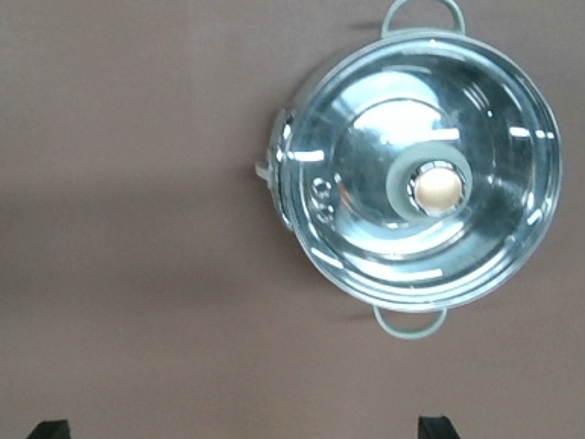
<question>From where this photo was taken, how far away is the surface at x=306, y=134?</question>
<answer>Roughly 51.7 cm.</answer>
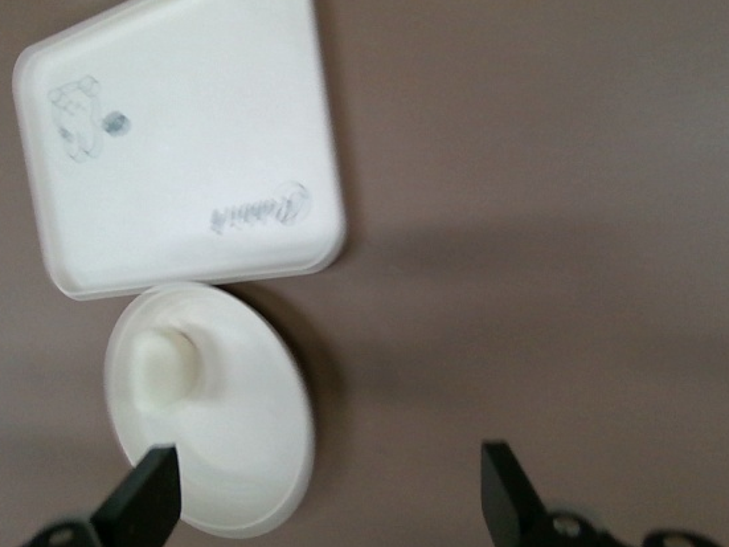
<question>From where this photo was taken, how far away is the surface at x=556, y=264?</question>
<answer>Roughly 28.9 cm.</answer>
